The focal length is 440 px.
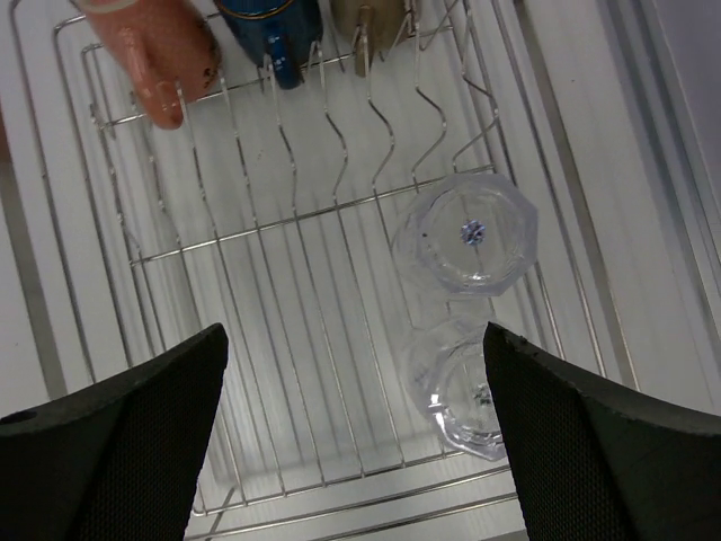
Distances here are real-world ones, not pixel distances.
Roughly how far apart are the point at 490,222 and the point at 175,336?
0.849 ft

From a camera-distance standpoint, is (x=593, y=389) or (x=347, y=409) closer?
(x=593, y=389)

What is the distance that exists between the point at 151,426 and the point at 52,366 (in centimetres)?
33.2

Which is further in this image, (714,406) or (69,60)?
(69,60)

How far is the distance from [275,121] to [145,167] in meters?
0.112

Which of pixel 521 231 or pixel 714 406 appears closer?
pixel 521 231

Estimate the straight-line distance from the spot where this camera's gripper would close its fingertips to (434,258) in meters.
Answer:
0.092

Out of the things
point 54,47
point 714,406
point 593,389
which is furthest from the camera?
point 54,47

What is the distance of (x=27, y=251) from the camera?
1.174ft

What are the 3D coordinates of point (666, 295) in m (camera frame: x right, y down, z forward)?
(0.234, 0.019, 0.332)

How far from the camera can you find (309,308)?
0.345m

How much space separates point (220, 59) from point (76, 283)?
0.696 feet

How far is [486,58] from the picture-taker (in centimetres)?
34.1

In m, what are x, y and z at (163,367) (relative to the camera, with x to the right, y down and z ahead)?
(-0.046, 0.023, 0.104)

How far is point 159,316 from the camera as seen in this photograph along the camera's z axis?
35.1 cm

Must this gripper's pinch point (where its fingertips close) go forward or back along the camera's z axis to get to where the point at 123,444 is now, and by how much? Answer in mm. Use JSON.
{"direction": "back", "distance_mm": 65}

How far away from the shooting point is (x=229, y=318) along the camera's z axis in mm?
348

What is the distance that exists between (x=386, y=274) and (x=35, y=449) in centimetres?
28.9

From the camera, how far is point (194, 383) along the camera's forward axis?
119 millimetres

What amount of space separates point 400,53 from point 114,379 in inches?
12.87

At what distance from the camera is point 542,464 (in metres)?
0.101

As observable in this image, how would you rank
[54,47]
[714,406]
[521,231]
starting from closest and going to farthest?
[521,231]
[714,406]
[54,47]

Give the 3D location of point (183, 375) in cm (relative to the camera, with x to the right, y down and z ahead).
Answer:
(-4.5, 2.7, 11.2)

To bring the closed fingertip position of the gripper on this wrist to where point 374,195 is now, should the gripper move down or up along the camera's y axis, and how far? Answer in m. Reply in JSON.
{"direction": "up", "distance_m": 0.080}

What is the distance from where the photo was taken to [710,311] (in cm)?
33.0

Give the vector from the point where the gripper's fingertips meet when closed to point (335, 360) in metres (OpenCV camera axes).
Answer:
(-0.016, 0.048, 0.193)

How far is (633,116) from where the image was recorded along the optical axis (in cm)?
33.7
